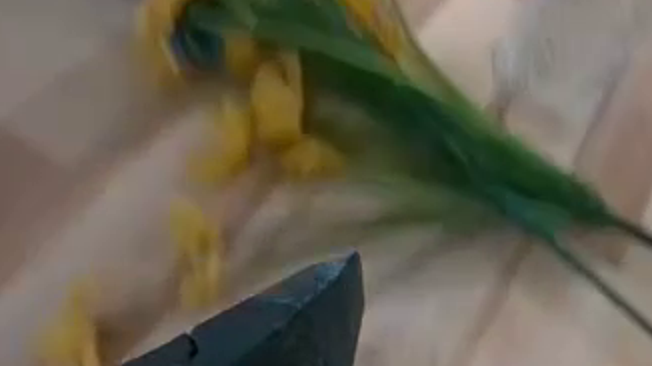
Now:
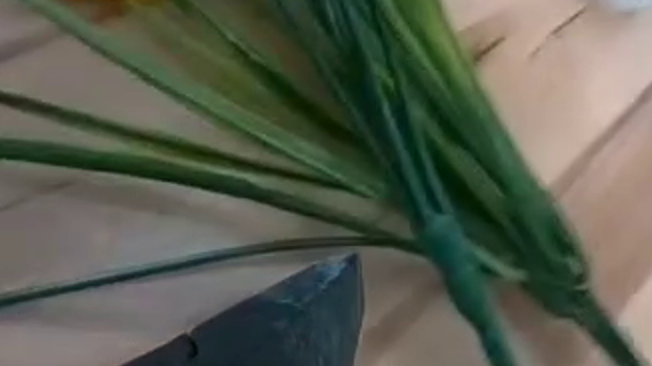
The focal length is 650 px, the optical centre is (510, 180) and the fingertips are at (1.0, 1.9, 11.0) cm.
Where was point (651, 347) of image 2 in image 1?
out of view
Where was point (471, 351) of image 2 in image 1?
[559, 264]
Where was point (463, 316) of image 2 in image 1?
[548, 248]
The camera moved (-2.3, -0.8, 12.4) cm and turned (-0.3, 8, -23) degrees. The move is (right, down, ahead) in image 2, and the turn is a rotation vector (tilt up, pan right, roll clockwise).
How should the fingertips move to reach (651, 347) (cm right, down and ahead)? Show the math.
Match in image 1: out of view, so can't triangulate
Depth: about 18.6 cm
Right of the camera = (x - centre x) * depth / focal length = (651 - 510) * 18.6 / 650 = 4.0 cm
Down from the camera = (y - centre y) * depth / focal length = (347 - 180) * 18.6 / 650 = 4.8 cm
Offset = (right, down, depth) - fingertips = (4.0, 4.8, 18.6) - (1.0, 1.9, 11.0) = (3.0, 2.9, 7.6) cm
Is that point where the fingertips would close? no
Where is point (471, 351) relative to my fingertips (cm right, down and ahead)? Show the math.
Match in image 1: (559, 264)
Lens distortion: small
Without the rotation = (559, 264) rotated by (0.3, -8, 23) degrees = (434, 255)
Disparity in y = 255 - 351 = -96 px
Pixels from centre = 255 - 180 = 75 px
Depth = (focal length * move down - pixels from centre * move ahead) / disparity = (650 * (-0.8) - 75 * 12.4) / (-96) = (-520 - 930) / (-96) = -1450 / (-96) = 15.1 cm
Right of the camera = (x - centre x) * depth / focal length = (471 - 510) * 15.1 / 650 = -0.9 cm
Down from the camera = (y - centre y) * depth / focal length = (351 - 180) * 15.1 / 650 = 4.0 cm
Offset = (right, down, depth) - fingertips = (-0.9, 4.0, 15.1) - (1.0, 1.9, 11.0) = (-1.9, 2.1, 4.1) cm
Is that point where the fingertips would close? no
